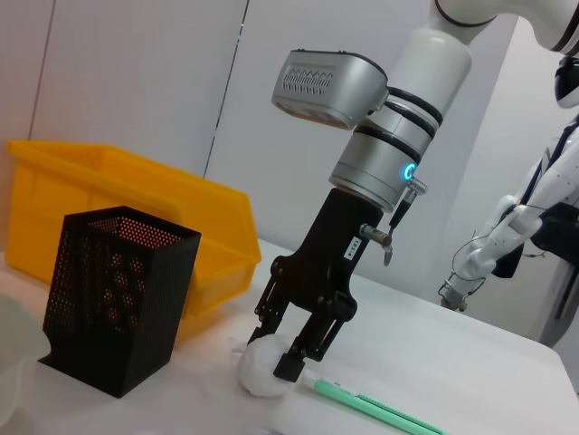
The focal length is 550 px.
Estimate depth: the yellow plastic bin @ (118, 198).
It's 0.467 m away.
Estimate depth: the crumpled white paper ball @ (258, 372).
It's 0.419 m away.
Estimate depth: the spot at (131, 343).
It's 0.374 m away.
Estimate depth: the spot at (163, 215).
It's 0.452 m away.
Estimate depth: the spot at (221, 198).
It's 0.571 m away.
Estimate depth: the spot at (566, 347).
It's 1.927 m away.
